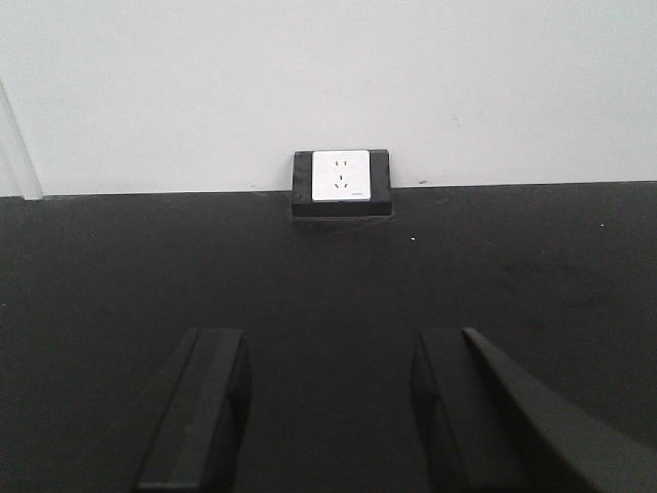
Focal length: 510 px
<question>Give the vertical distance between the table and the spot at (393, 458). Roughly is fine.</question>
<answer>Around 0 mm</answer>
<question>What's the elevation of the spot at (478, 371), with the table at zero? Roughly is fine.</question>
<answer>Around 306 mm</answer>
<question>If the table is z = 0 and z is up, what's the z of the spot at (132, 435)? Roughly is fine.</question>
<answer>Around 314 mm</answer>
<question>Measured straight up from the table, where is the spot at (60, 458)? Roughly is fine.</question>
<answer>Around 0 mm</answer>
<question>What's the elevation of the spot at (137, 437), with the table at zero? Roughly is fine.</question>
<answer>Around 314 mm</answer>
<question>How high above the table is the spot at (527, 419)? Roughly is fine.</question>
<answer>Around 315 mm</answer>
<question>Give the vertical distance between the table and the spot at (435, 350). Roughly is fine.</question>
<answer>Around 305 mm</answer>
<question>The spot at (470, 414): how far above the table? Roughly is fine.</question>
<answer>Around 309 mm</answer>
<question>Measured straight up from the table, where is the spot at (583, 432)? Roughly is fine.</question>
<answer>Around 315 mm</answer>
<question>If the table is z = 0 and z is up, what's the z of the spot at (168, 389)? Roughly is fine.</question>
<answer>Around 310 mm</answer>
